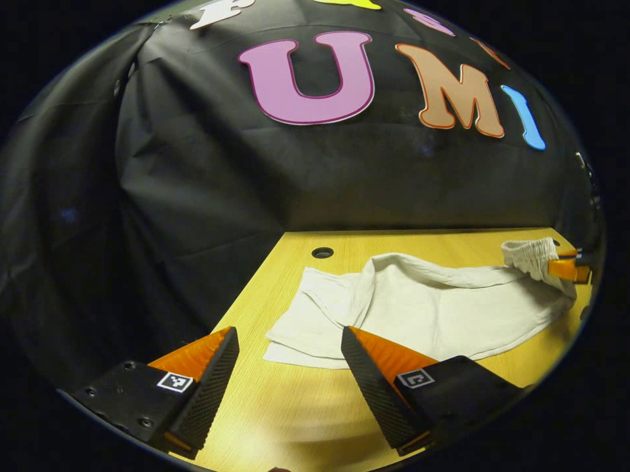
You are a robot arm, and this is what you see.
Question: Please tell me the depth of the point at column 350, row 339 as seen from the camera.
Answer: 13.1 centimeters.

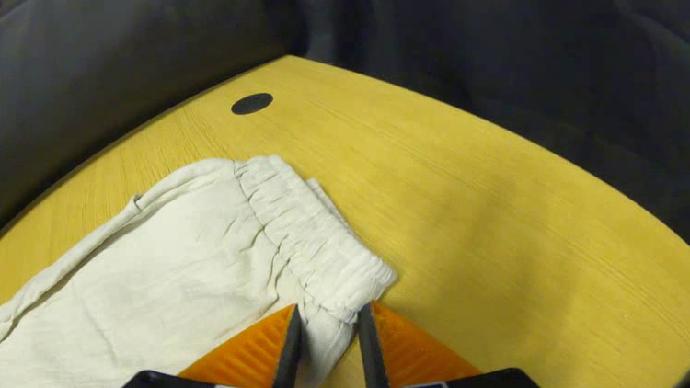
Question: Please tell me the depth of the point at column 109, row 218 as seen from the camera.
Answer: 23.2 centimeters.

